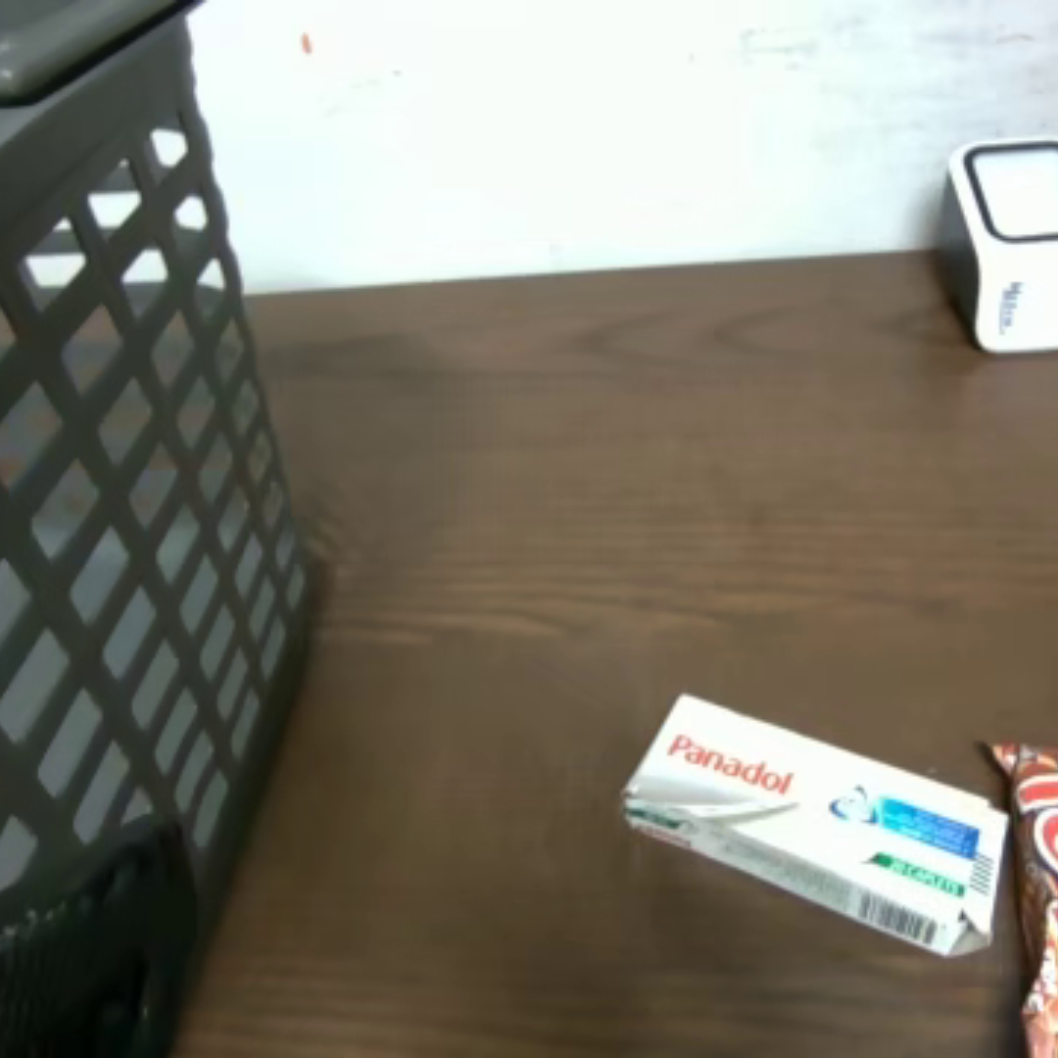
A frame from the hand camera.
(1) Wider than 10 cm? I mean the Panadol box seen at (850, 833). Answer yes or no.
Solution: No.
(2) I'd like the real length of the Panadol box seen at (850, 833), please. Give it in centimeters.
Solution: Roughly 12.6 cm.
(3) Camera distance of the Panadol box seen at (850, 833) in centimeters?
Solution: Roughly 33.0 cm.
